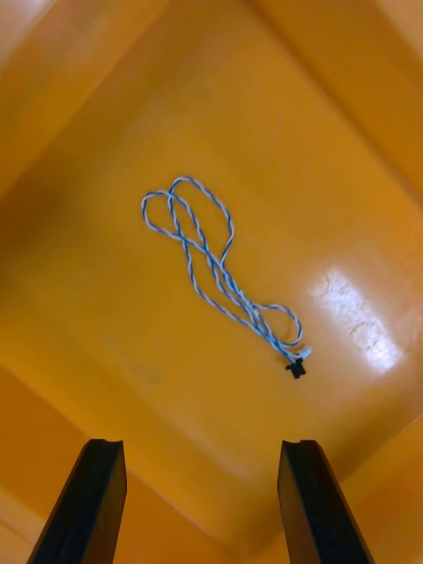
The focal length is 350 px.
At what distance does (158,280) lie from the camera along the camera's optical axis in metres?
0.218

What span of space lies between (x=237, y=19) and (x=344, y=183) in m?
0.110

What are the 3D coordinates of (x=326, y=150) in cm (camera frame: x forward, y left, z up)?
(20.4, -7.2, 7.7)

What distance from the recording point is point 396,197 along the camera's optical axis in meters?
0.209

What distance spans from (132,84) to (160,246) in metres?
0.093

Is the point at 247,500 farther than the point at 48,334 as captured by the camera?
Yes

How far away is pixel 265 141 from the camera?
203 mm

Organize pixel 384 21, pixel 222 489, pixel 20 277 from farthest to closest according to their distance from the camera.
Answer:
pixel 222 489, pixel 20 277, pixel 384 21

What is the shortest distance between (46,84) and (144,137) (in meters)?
0.056

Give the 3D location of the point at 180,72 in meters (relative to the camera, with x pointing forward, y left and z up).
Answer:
(0.195, 0.013, 0.118)

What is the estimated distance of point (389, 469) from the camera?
0.763 feet

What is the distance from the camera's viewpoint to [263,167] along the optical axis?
0.674 feet

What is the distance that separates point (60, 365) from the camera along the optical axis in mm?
228

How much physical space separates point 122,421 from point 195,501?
8.2cm

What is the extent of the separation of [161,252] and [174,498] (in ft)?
0.586

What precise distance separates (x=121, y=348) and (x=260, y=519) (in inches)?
6.57

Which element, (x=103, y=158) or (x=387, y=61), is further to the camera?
(x=103, y=158)

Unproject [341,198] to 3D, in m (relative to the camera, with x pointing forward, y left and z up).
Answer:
(0.209, -0.083, 0.050)

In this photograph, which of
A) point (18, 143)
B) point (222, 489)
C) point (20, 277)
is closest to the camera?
point (18, 143)

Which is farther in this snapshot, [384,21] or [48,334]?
[48,334]

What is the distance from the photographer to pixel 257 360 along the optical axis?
9.01 inches

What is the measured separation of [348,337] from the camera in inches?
8.91

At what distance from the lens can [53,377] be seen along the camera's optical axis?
230 mm
